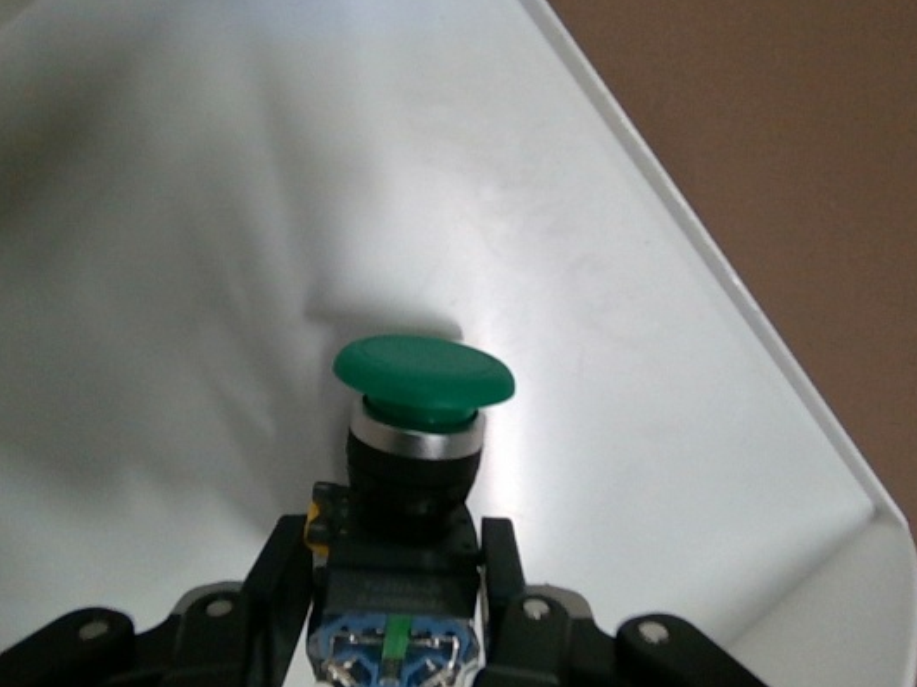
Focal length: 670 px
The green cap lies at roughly 13.7 centimetres from the camera.
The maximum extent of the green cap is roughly 3.8 centimetres.
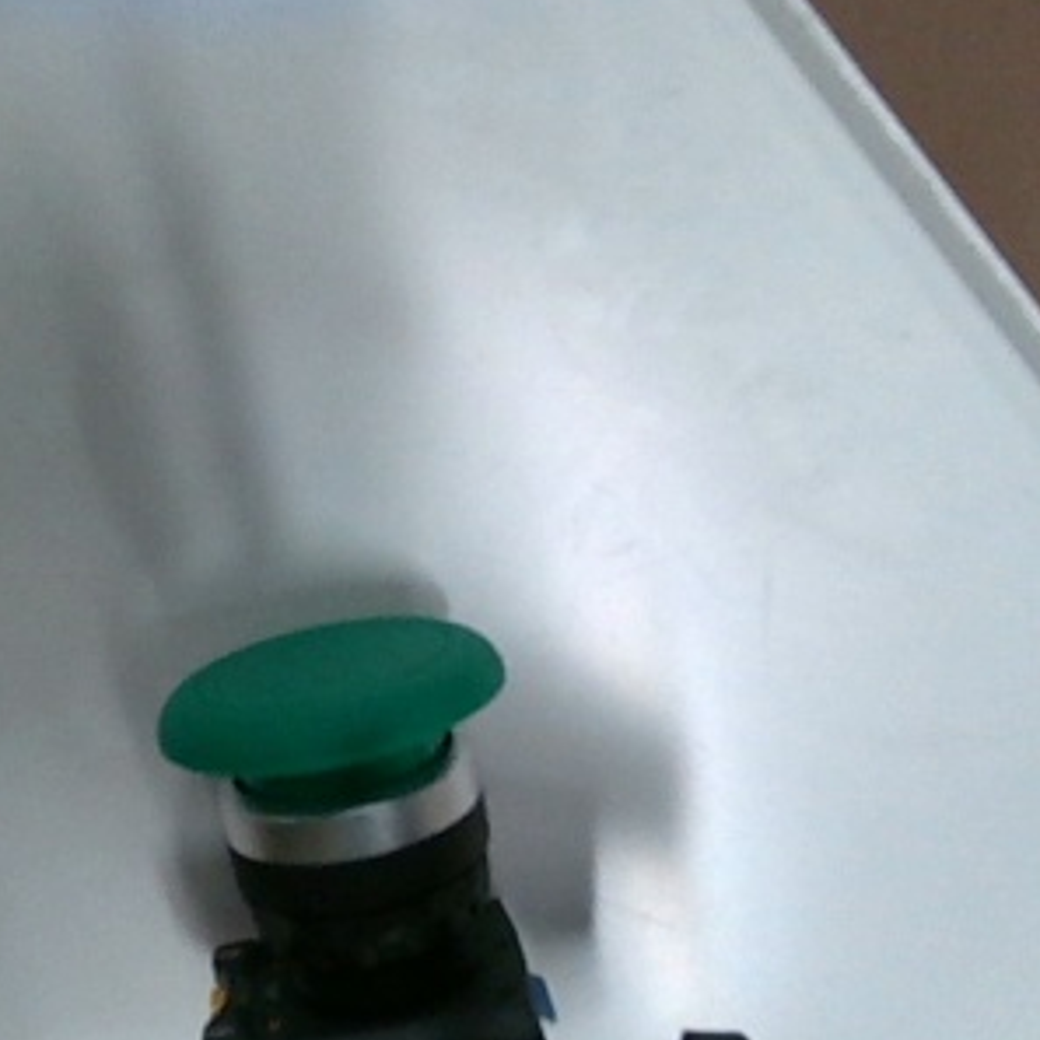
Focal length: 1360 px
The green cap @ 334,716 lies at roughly 14.3 centimetres from the camera.
